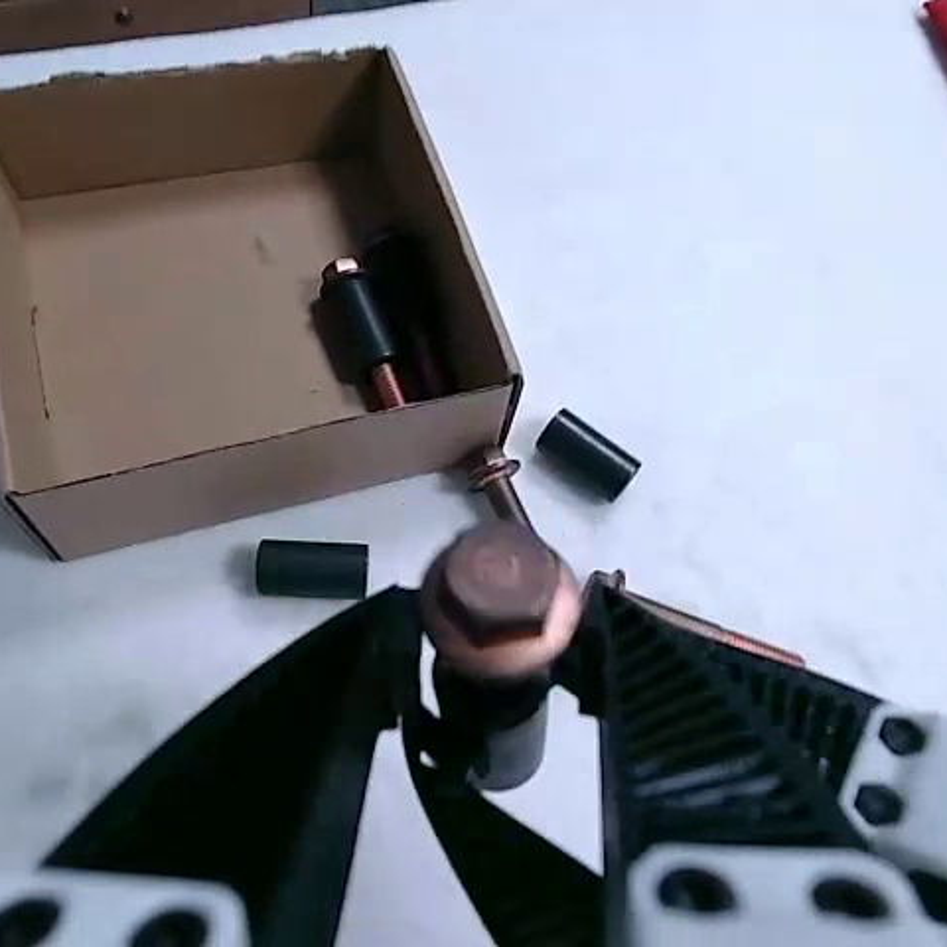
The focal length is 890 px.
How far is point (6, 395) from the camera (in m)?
0.261
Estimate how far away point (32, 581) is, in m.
0.281
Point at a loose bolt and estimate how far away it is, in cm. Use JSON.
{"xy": [494, 474], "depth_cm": 30.2}
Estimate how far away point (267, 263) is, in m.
0.344
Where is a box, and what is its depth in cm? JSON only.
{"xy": [231, 494], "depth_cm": 28.1}
